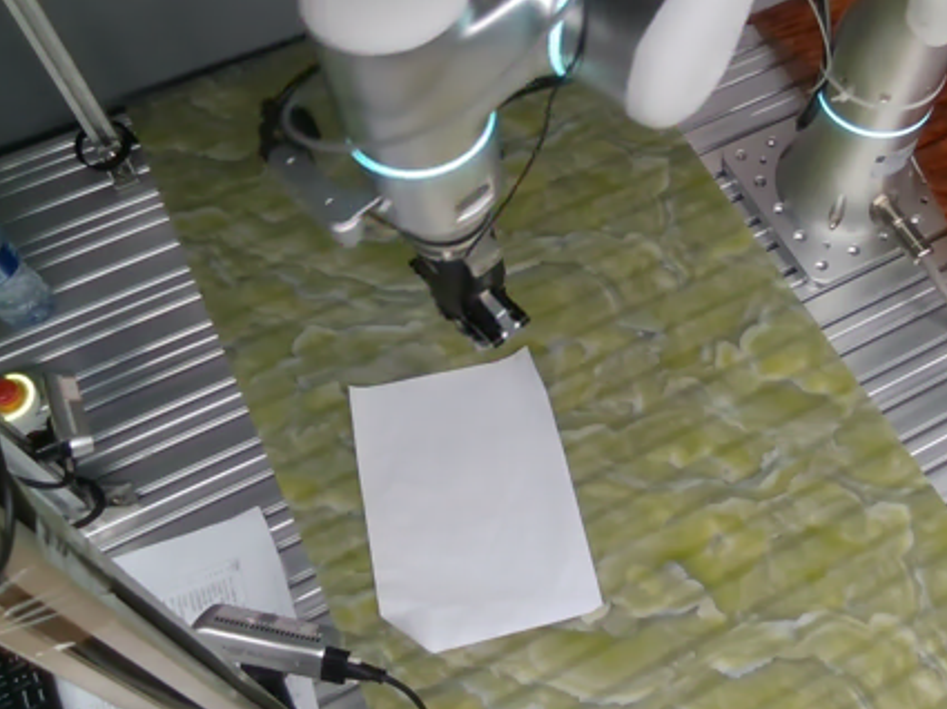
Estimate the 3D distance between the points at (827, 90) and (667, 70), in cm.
53.1
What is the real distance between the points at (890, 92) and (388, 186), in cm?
56.3
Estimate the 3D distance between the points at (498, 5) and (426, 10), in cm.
5.3
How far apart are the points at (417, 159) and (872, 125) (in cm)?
58.3
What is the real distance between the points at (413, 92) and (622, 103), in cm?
12.7
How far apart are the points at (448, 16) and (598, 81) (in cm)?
10.3
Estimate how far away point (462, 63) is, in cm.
60.5
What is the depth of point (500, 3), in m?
0.592
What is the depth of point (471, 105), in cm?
64.2
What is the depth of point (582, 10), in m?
0.610
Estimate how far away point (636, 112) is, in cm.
63.5
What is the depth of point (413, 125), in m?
0.626
